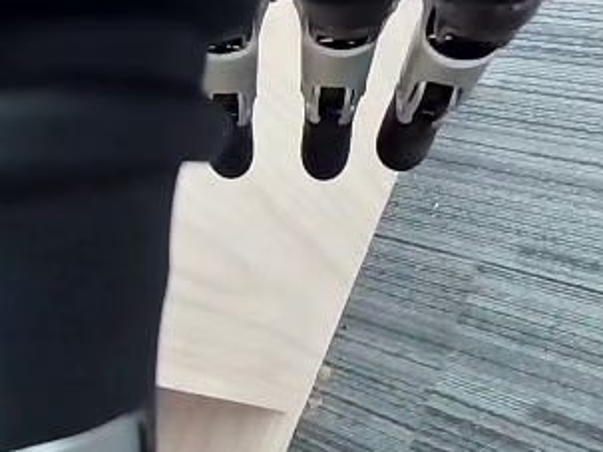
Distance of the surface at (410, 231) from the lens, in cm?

64.2 cm

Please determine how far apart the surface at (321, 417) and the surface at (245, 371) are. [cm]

16.8 cm

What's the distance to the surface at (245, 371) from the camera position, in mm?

471 mm

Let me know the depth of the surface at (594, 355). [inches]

21.6 in

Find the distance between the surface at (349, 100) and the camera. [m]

0.172 m

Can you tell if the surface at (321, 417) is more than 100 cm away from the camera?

nope

